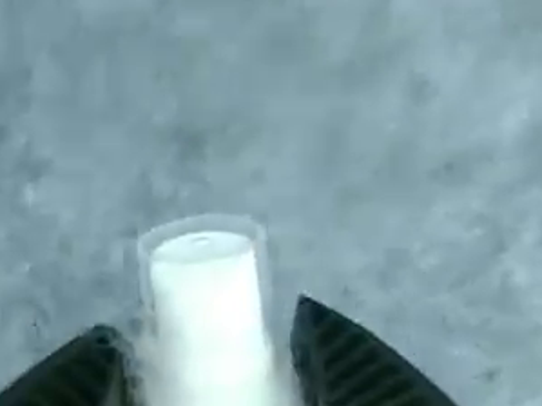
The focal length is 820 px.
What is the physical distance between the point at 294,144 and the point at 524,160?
3.8 centimetres

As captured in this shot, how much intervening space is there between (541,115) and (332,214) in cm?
3.7

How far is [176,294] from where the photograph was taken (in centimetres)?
11.7

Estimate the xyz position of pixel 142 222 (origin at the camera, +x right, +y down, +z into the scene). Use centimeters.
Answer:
(-2.3, 0.3, 14.5)

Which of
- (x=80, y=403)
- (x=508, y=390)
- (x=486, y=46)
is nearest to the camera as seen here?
(x=80, y=403)

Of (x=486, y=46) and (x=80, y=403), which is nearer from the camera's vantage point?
(x=80, y=403)

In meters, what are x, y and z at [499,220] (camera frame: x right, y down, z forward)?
(0.038, 0.003, 0.142)

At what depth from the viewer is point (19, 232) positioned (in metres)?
0.148

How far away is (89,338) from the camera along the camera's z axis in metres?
0.122

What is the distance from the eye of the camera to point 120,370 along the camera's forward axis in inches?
4.70

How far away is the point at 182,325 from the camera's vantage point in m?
0.117

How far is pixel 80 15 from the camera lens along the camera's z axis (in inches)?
5.24

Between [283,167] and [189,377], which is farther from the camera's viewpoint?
[283,167]

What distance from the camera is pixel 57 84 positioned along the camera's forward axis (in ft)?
0.451

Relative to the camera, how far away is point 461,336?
15.0 centimetres

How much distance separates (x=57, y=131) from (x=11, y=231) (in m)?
0.022

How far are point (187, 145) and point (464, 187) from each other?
0.155 ft

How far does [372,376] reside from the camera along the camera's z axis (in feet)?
0.365

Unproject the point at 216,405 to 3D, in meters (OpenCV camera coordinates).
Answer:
(-0.008, 0.030, 0.120)

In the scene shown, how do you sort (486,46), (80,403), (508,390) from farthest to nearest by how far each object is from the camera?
(508,390) → (486,46) → (80,403)

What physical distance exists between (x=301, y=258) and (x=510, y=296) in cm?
3.7
